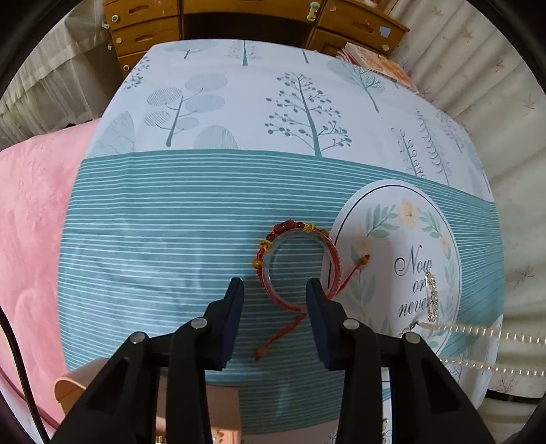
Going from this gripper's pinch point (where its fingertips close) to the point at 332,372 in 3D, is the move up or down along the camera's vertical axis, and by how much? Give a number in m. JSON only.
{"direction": "down", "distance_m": 0.073}

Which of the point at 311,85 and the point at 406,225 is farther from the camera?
the point at 311,85

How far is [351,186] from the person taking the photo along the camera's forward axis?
0.558 ft

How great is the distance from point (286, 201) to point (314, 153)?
0.177ft

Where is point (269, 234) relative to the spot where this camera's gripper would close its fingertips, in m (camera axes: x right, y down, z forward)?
(-0.001, -0.033, 0.012)

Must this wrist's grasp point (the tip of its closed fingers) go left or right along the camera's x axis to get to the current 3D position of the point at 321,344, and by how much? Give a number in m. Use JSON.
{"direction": "right", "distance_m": 0.021}

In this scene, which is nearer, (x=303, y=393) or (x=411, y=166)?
(x=303, y=393)

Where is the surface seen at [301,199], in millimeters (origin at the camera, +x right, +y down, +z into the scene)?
(22, -24, 158)

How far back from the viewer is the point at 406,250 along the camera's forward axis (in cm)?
16.7

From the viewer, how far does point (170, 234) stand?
5.27 inches

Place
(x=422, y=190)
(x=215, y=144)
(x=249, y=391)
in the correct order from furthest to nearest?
(x=422, y=190)
(x=215, y=144)
(x=249, y=391)

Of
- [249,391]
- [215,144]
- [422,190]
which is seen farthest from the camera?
[422,190]

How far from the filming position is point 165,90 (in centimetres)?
16.2

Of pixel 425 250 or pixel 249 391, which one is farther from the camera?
pixel 425 250

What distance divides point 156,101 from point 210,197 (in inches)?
5.05

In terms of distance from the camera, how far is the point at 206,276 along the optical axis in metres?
0.132

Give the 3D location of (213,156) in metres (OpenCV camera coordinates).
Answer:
(-0.045, -0.059, 0.153)

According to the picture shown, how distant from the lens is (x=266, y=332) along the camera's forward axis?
5.13 inches

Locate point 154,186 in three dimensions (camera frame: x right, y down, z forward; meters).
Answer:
(-0.089, -0.034, 0.139)

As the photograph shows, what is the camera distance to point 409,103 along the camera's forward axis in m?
0.240

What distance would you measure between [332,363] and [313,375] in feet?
0.290

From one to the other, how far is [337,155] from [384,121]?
0.108 m

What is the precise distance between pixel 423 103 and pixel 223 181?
0.386 m

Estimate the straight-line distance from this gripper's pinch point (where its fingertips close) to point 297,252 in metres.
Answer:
0.032

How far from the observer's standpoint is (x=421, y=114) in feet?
0.788

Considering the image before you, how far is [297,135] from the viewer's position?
0.565 feet

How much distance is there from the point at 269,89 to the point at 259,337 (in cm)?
22.6
